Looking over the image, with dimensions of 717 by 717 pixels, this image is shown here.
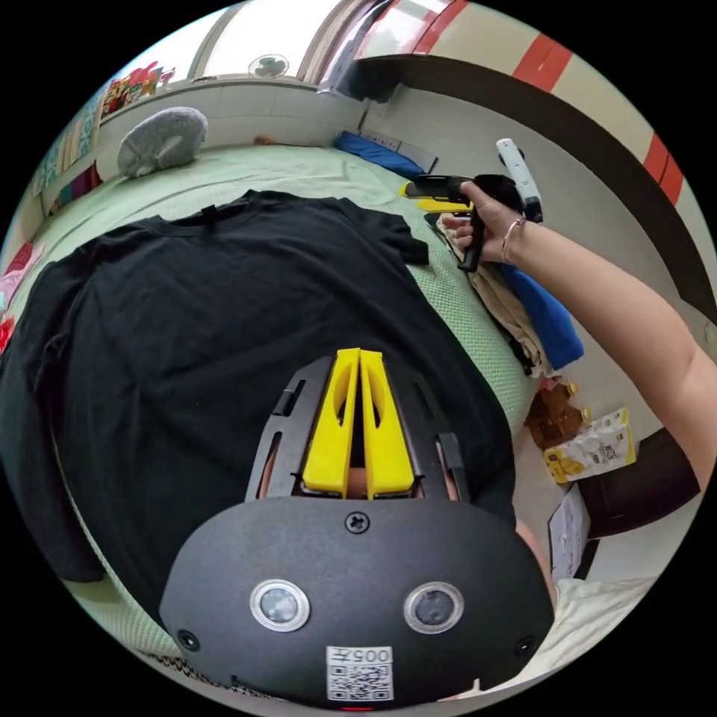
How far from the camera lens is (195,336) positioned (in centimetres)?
17.2

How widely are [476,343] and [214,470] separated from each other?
0.357m

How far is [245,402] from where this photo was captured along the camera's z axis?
0.164 m

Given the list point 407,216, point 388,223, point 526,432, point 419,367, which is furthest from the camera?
point 526,432

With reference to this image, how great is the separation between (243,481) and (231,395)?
74mm

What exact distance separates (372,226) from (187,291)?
32.2cm

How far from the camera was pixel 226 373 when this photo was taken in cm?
16.9

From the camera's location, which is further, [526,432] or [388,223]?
[526,432]

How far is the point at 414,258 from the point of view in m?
0.322

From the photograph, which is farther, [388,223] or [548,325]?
[388,223]

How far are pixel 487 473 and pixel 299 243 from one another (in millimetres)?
406

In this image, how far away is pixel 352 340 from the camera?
0.227 m

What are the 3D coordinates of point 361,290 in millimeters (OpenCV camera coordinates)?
(0, -92, 253)

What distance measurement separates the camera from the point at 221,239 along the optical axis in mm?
242

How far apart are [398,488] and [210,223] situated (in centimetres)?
42.4

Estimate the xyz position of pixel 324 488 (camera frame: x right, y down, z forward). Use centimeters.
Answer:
(-1.2, 4.1, 6.1)

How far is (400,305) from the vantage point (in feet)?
0.851

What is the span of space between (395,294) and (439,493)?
0.248 metres

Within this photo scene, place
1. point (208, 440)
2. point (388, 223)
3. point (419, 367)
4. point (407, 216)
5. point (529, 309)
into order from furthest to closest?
1. point (407, 216)
2. point (388, 223)
3. point (529, 309)
4. point (419, 367)
5. point (208, 440)

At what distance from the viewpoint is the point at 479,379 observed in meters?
0.247

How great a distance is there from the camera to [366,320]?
0.242m

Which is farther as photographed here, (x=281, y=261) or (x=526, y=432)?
(x=526, y=432)

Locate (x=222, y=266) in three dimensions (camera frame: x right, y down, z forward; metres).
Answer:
(-0.184, -0.129, 0.222)
